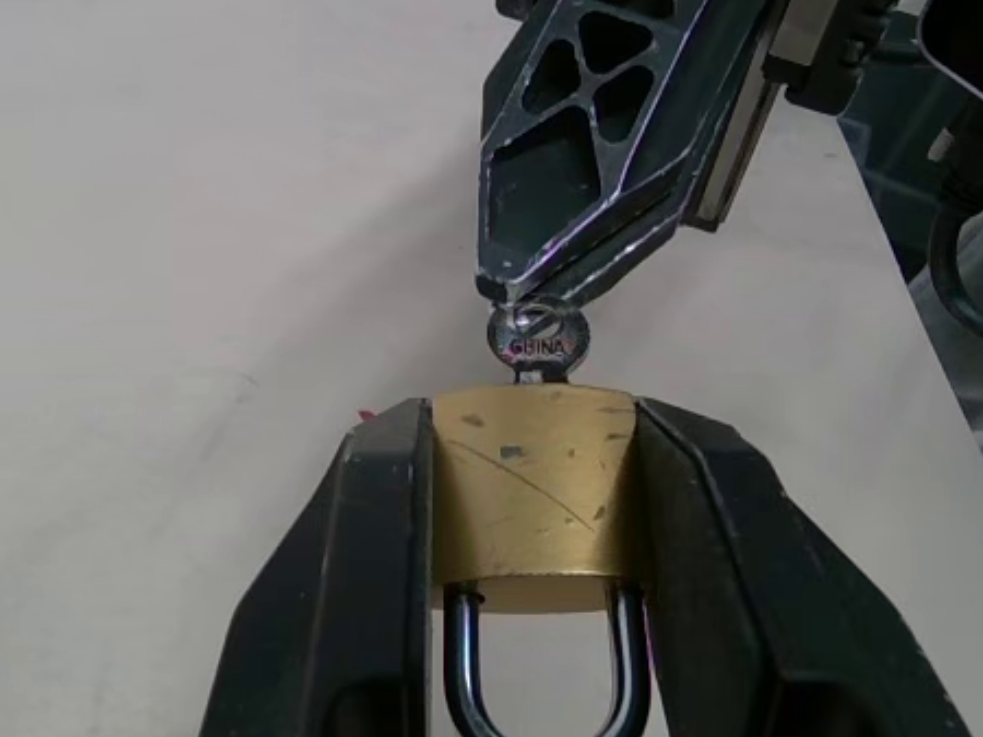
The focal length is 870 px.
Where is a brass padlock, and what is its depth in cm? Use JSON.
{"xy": [534, 515], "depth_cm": 8.8}
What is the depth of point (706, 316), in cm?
26.8
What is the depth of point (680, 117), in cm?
10.5
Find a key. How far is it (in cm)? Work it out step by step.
Pixel: (534, 346)
Edge pixels: (488, 343), (588, 343)
Apparent span = 588 − 488 = 100 px
Real span ≈ 1.2 cm
Distance from the camera = focal length × real span / apparent span = 870 × 1.2 / 100 = 10.4 cm
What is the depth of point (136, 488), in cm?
19.6
